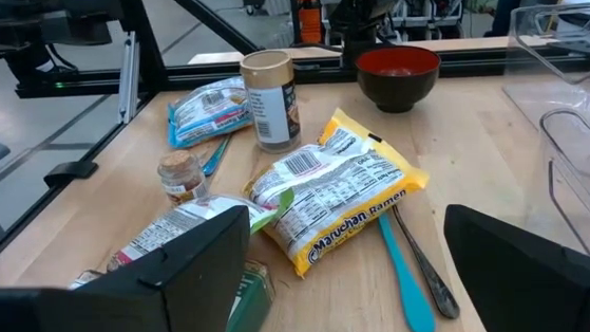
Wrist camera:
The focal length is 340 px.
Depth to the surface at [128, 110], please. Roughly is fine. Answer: 550 millimetres
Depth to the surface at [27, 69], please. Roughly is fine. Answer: 644 millimetres
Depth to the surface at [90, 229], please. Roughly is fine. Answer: 361 millimetres
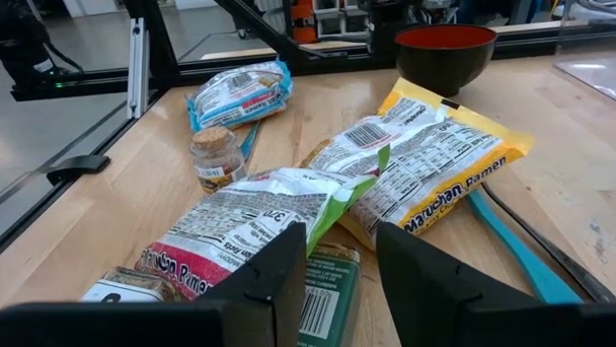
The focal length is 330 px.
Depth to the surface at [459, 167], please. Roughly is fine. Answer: 219 millimetres
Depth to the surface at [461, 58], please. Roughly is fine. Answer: 355 millimetres
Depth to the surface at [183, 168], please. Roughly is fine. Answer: 337 millimetres
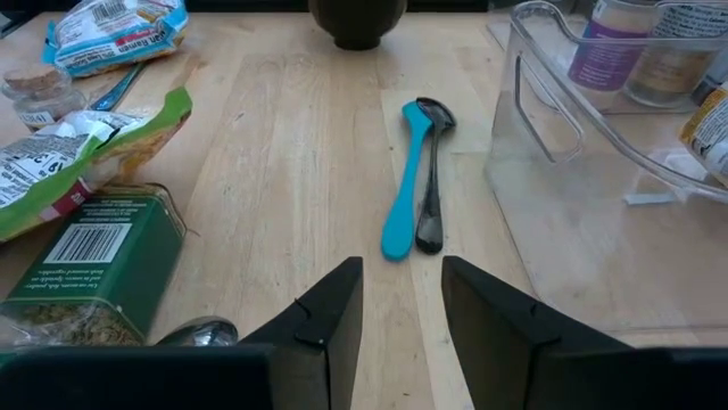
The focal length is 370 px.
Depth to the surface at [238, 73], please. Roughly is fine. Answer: 373 millimetres
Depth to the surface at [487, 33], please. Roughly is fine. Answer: 461 millimetres
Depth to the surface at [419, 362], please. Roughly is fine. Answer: 175 millimetres
